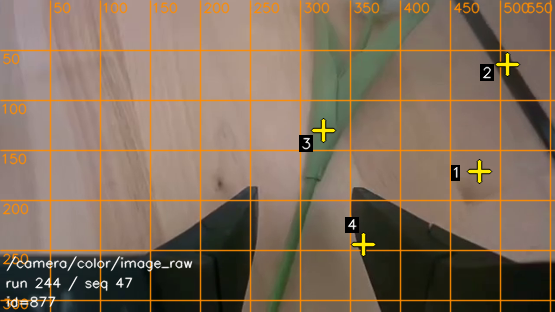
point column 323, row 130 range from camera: 14 centimeters.
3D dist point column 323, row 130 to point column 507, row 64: 12 centimeters.
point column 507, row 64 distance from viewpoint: 16 centimeters.
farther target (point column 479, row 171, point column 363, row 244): Point column 479, row 171.
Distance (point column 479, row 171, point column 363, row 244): 9 centimeters.
